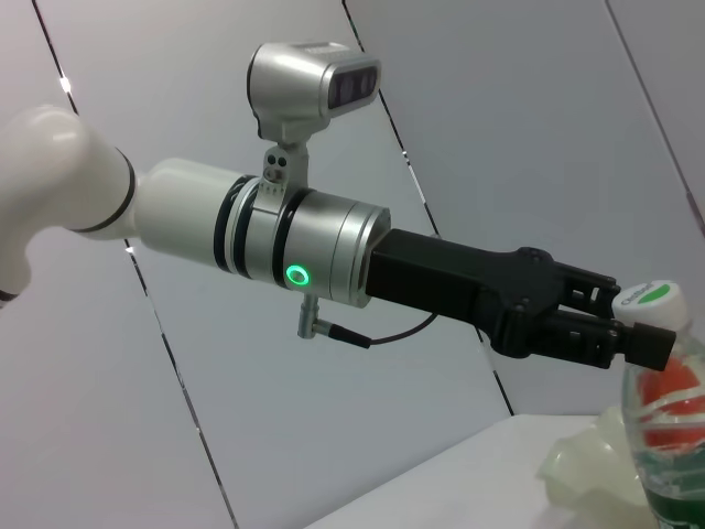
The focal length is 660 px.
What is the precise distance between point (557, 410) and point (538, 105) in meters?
0.387

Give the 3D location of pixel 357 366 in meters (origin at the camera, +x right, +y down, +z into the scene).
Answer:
(-0.003, 0.134, 0.891)

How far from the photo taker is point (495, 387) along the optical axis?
3.086 feet

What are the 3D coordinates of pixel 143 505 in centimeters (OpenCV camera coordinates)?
(-25.4, 28.1, 79.3)

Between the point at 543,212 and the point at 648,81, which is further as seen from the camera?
the point at 543,212

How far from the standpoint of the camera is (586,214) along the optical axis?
705mm

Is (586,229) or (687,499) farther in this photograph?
(586,229)

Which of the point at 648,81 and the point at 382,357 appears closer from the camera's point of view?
the point at 648,81

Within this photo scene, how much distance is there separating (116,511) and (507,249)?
1.843 feet

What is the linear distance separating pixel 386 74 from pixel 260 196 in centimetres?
61.2

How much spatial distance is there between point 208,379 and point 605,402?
47.6cm

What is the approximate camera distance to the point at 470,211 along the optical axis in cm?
87.3

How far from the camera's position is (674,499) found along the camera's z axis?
1.157 ft

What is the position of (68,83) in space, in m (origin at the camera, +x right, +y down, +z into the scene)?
(-0.367, -0.232, 0.851)

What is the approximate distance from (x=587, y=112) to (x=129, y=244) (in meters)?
0.555

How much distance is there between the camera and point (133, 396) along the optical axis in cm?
81.0

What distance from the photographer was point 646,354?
358 mm

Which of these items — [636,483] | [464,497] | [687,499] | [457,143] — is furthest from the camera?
[457,143]

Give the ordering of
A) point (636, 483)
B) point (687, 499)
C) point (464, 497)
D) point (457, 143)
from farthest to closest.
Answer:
point (457, 143) > point (464, 497) > point (636, 483) > point (687, 499)

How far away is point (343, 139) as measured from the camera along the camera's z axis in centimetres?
93.9

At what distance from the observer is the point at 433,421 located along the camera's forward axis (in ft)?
2.974

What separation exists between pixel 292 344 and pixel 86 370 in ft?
0.815

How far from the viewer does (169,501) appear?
0.802 metres
